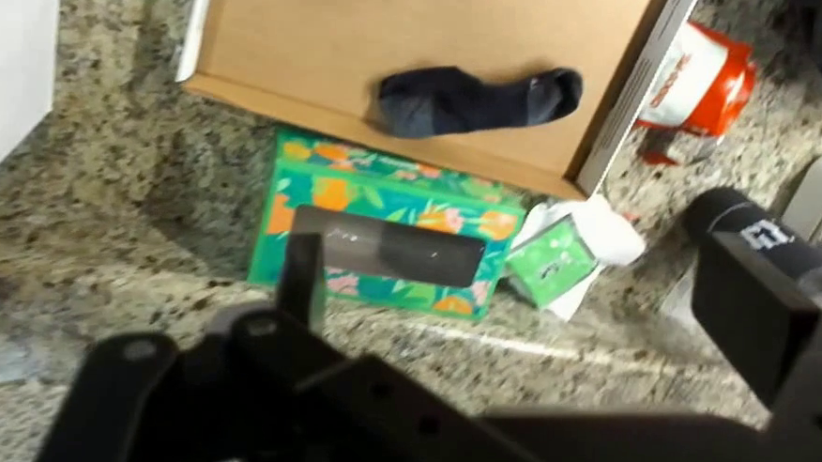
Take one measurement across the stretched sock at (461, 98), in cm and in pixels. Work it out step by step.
Physical size ≈ 19.7 cm
Opposite edges: (370, 108), (583, 85)
Apparent size = √((583 - 370)² + (108 - 85)²) = 214 px
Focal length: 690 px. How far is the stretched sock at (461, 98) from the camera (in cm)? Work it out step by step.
Depth = focal length · physical size / apparent size = 690 · 19.7 / 214 = 63.5 cm
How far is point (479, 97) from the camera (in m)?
0.638
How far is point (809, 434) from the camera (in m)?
0.084
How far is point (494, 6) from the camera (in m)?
0.615
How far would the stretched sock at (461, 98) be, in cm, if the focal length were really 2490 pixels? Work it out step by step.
Depth = focal length · physical size / apparent size = 2490 · 19.7 / 214 = 229.2 cm
